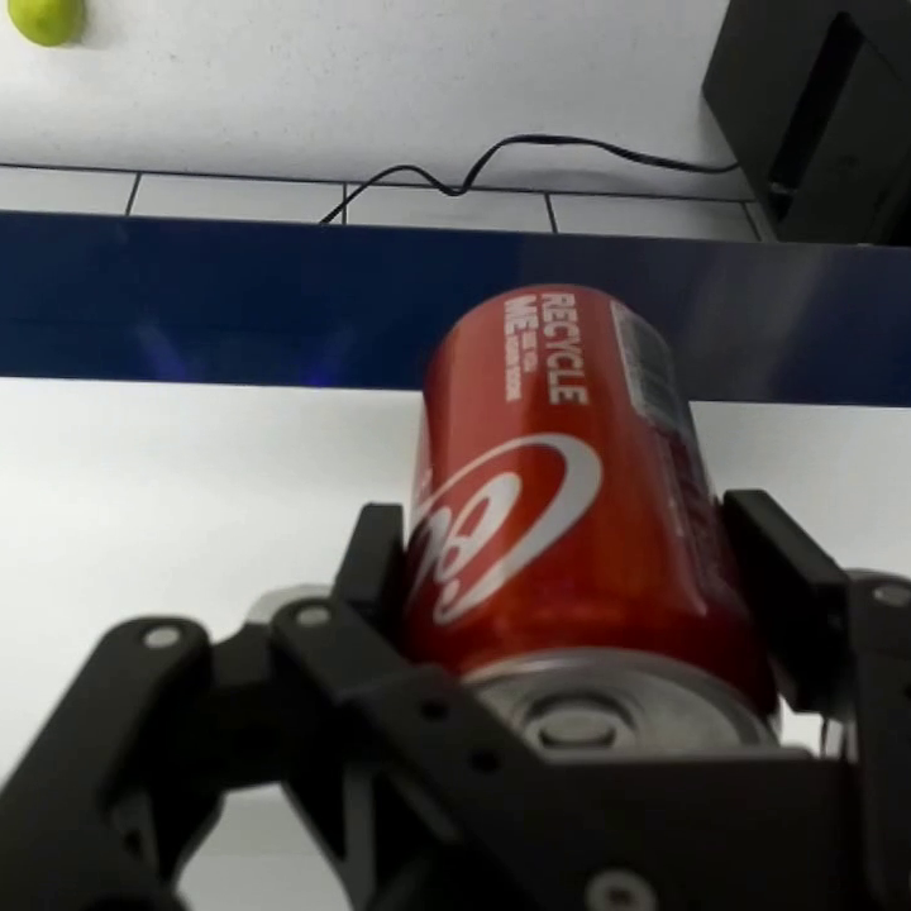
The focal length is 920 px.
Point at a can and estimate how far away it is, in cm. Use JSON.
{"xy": [576, 609], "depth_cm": 12.4}
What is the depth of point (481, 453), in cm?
15.3
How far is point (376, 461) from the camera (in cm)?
24.9
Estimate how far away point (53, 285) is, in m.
0.25
